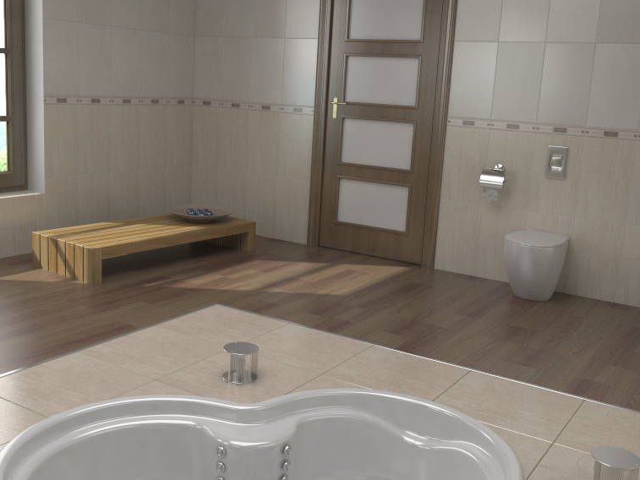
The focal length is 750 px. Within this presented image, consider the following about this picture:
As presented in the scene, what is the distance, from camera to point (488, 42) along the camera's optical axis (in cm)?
489

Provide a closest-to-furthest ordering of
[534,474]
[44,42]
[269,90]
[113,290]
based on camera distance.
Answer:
[534,474], [113,290], [44,42], [269,90]

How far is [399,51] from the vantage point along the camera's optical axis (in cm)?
524

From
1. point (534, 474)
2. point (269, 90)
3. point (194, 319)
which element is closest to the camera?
point (534, 474)

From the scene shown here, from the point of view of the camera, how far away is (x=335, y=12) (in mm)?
5461

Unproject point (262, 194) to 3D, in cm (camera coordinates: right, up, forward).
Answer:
(-46, 36, 603)

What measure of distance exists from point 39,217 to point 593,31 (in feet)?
12.5

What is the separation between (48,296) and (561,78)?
334 cm

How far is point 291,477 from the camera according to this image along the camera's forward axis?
290 cm

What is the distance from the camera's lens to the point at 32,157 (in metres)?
5.15

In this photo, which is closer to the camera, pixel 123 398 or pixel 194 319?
pixel 123 398

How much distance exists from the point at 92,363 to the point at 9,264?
189 centimetres

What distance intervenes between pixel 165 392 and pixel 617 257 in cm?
301

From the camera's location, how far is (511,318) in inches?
168

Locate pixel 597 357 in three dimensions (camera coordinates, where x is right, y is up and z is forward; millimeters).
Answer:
(1354, -575, 3700)

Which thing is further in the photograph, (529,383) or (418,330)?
(418,330)

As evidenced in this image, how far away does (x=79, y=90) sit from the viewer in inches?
207

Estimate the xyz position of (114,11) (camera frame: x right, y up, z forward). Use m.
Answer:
(-1.50, 1.67, 5.40)

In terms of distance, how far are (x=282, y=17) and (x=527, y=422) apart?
12.5ft

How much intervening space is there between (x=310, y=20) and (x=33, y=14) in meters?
1.95

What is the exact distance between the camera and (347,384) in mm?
3184

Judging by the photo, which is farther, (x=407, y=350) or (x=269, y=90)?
(x=269, y=90)

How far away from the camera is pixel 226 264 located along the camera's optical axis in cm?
509
